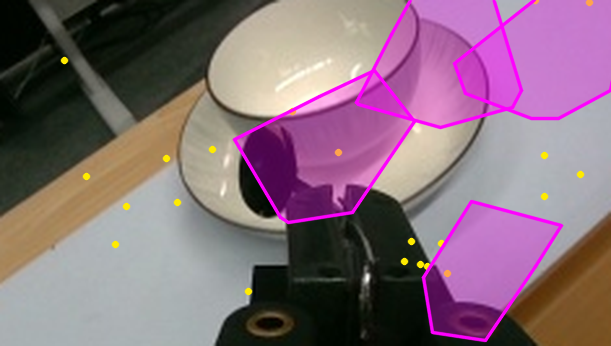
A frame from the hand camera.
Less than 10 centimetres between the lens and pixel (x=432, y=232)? Nope.
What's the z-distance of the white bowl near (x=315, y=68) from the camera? 35.2 centimetres.
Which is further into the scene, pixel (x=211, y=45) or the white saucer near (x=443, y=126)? Pixel (x=211, y=45).
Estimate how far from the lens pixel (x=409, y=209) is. 30.4 centimetres.
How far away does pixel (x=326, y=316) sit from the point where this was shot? 8.2 centimetres.
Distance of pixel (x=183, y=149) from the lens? 34.0 centimetres.
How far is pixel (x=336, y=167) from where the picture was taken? 32.4 centimetres.
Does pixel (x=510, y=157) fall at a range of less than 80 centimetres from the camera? Yep.
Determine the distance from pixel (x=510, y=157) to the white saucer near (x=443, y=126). 4.0 centimetres.
